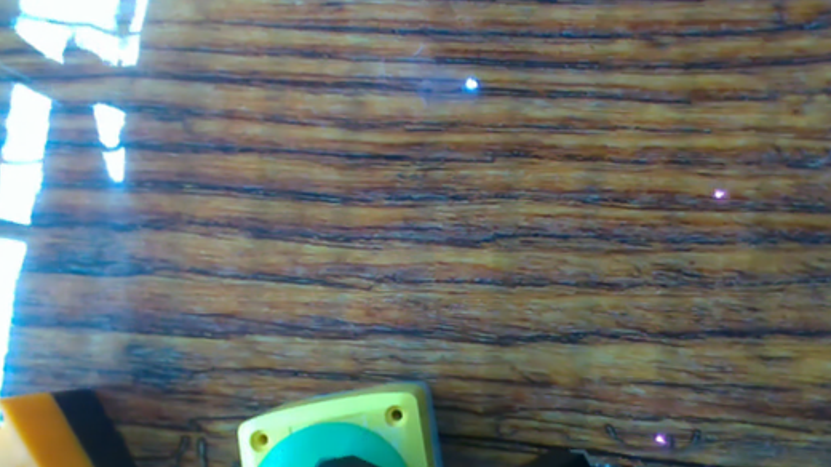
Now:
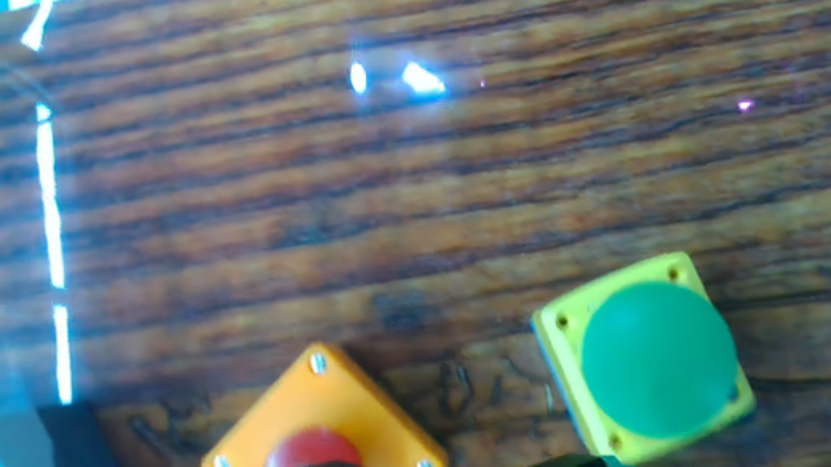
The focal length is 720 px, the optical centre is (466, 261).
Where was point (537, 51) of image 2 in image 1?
[368, 125]
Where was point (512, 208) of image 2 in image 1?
[299, 286]
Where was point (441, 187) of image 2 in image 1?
[231, 247]
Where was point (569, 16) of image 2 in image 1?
[411, 95]
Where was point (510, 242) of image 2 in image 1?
[288, 322]
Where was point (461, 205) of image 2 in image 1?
[246, 270]
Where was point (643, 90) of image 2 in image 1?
[469, 191]
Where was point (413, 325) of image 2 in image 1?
[162, 387]
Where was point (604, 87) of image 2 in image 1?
[429, 178]
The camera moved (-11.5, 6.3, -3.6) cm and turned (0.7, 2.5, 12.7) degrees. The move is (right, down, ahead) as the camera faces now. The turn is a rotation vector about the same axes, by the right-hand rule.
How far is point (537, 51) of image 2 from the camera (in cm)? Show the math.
Same point in image 1: (368, 125)
Lens distortion: small
Corrected for the turn = (368, 125) rotated by (-0.7, -2.5, -12.7) degrees = (309, 161)
Shift in x = 309 - 537 = -228 px
Pixels from centre = 309 - 466 = -157 px
Depth = (focal length * move right - pixels from centre * move ahead) / shift = (720 * (-11.5) - (-157) * (-3.6)) / (-228) = (-8280 - 565.2) / (-228) = -8845.2 / (-228) = 38.8 cm
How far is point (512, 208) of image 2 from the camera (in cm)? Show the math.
Same point in image 1: (299, 286)
Lens distortion: small
Corrected for the turn = (299, 286) rotated by (-0.7, -2.5, -12.7) degrees = (276, 335)
Shift in x = 276 - 512 = -236 px
Pixels from centre = 276 - 466 = -190 px
Depth = (focal length * move right - pixels from centre * move ahead) / shift = (720 * (-11.5) - (-190) * (-3.6)) / (-236) = (-8280 - 684) / (-236) = -8964 / (-236) = 38.0 cm
